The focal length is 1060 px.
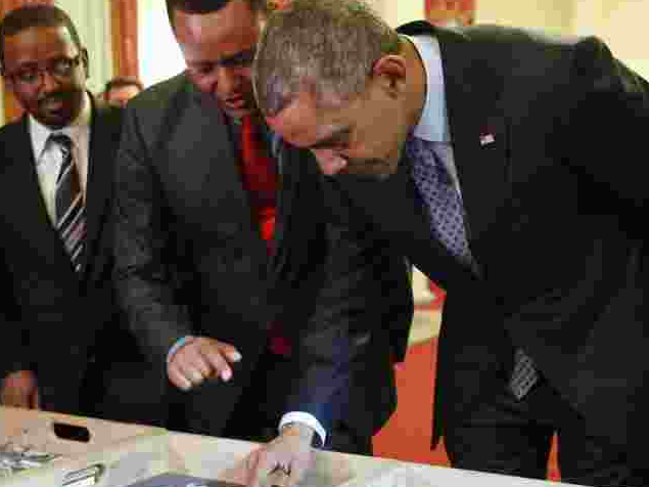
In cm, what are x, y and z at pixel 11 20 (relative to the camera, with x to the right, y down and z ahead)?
(-66, -47, 221)

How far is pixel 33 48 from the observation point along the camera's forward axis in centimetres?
216

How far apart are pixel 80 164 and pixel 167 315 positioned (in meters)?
0.52

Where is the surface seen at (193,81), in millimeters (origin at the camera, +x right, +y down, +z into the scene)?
(-221, -273, 1784)

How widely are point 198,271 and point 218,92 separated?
0.38 metres

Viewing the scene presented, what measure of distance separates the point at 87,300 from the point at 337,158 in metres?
0.92

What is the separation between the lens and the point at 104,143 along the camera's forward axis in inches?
86.6

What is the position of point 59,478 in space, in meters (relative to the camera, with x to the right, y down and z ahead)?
(-0.35, 0.31, 1.39)

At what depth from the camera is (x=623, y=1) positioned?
10978mm

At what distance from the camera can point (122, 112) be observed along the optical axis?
228 centimetres

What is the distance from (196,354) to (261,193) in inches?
15.6

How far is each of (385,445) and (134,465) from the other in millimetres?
3007

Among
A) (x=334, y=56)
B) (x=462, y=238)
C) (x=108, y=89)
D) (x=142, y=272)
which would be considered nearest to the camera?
(x=334, y=56)

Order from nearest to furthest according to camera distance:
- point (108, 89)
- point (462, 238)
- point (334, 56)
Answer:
point (334, 56) → point (462, 238) → point (108, 89)

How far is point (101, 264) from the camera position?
84.1 inches

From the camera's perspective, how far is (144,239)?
193 centimetres

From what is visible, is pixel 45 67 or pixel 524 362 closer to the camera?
pixel 524 362

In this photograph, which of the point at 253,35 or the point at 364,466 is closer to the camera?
the point at 364,466

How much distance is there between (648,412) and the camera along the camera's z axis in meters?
1.61

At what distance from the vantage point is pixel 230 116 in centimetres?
188

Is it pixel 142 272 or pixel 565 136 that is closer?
pixel 565 136

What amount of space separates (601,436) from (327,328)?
465 mm

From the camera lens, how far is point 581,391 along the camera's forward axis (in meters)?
1.59
